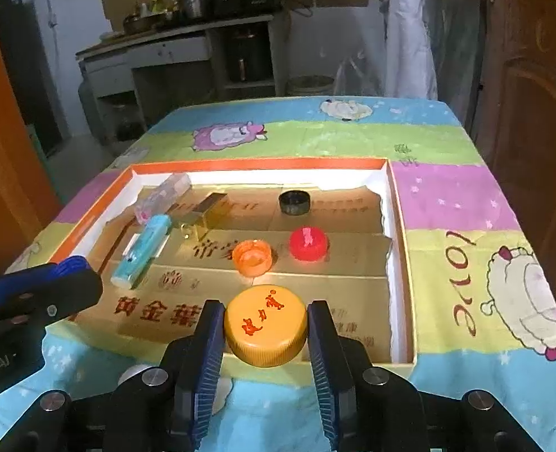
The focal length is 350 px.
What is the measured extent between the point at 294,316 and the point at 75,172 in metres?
2.381

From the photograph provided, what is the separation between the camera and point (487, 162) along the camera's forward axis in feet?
3.240

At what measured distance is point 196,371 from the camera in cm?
8.1

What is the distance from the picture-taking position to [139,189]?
1.331ft

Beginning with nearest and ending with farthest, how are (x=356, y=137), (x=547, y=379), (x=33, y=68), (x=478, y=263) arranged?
1. (x=547, y=379)
2. (x=478, y=263)
3. (x=356, y=137)
4. (x=33, y=68)

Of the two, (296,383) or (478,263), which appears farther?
(478,263)

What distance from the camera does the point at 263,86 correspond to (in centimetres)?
174.5

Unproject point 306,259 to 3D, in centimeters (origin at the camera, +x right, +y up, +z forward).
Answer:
(2.3, -2.7, 27.5)

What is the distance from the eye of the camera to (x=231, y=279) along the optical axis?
27.1 centimetres

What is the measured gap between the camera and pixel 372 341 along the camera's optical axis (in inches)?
8.48

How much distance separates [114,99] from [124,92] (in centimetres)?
9.4

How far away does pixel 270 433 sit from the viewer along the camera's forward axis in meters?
0.175

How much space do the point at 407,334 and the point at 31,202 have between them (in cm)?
42.7

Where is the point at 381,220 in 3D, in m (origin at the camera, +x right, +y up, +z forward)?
(0.093, 0.005, 0.304)

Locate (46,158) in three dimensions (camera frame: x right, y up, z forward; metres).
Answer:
(-1.908, 0.550, 2.379)

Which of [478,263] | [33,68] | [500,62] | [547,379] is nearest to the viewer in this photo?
[547,379]

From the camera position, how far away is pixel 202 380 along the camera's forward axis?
3.19 inches

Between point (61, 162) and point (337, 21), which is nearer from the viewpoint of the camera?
point (337, 21)

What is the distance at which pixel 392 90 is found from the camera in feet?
4.746

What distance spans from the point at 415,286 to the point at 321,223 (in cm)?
10.3

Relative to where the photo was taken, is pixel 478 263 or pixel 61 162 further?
pixel 61 162

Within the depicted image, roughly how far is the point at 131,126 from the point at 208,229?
6.713 ft

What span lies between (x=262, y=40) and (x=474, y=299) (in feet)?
5.694
